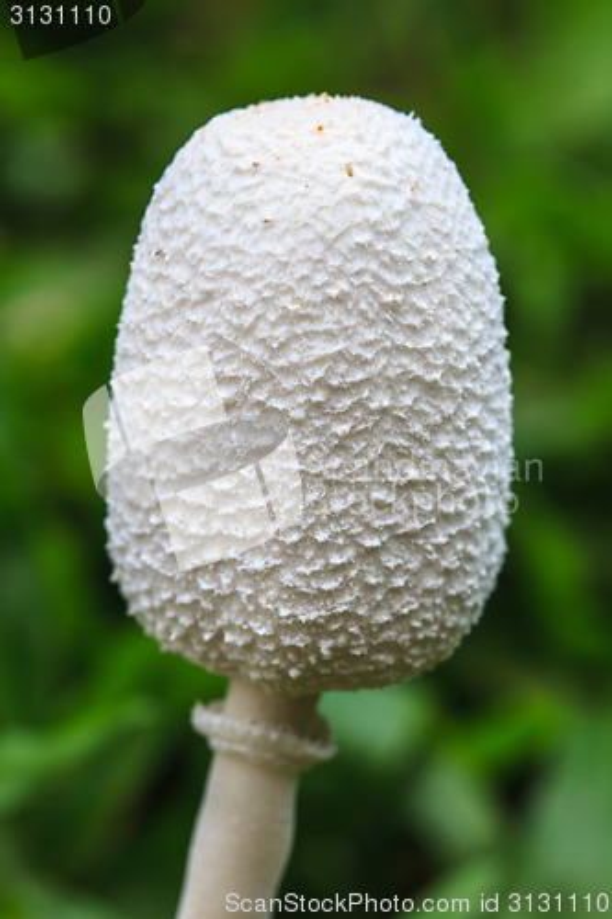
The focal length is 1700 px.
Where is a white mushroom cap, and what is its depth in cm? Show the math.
Location: (317, 361)
Endpoints: (311, 96), (311, 692)
Apparent span = 692 - 96 = 596 px
Actual span ≈ 4.5 cm
Distance = focal length × actual span / apparent span = 1700 × 4.5 / 596 = 12.8 cm
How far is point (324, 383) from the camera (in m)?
0.125
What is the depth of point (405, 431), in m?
0.127
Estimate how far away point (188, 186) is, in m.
0.130
